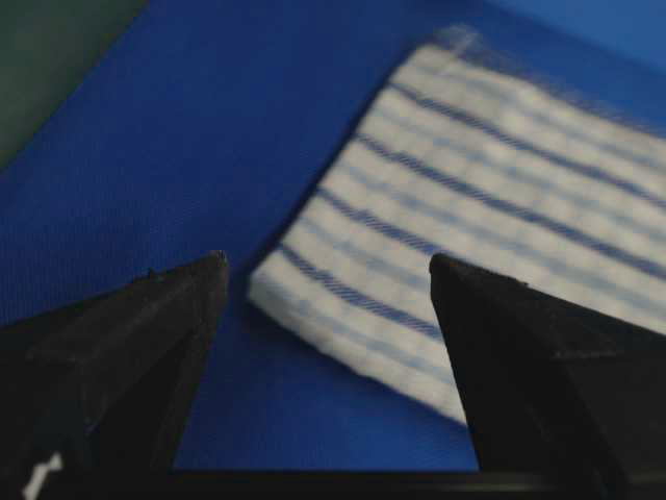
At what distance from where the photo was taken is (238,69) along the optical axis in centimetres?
25.8

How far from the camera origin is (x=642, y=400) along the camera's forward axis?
88 millimetres

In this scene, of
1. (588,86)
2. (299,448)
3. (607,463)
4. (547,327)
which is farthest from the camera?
(588,86)

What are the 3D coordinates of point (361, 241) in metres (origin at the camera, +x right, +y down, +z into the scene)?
(0.014, -0.002, 0.229)

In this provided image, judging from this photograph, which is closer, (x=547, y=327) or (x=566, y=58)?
(x=547, y=327)

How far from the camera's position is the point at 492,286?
0.130 meters

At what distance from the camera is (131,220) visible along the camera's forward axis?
233 millimetres

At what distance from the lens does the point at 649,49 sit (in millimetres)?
261

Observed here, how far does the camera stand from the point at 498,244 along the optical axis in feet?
0.749

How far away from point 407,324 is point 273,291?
4.5 cm

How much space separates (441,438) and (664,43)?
0.181 m

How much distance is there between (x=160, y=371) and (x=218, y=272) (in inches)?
1.13

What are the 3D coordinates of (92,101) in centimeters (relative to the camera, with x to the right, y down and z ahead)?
(-8.8, -5.5, 25.3)

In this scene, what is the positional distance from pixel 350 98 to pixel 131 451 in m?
0.166

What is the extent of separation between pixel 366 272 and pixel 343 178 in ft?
0.121

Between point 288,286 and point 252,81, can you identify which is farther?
point 252,81

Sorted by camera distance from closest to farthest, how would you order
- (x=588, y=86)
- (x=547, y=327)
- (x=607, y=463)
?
(x=607, y=463) → (x=547, y=327) → (x=588, y=86)

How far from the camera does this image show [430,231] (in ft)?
0.756

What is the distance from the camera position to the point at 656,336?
10.0cm

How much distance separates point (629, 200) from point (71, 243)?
0.197m

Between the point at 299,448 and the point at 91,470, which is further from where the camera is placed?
the point at 299,448

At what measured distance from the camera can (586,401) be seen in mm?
88

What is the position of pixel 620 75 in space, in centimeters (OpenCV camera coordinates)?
(11.6, -6.6, 25.6)
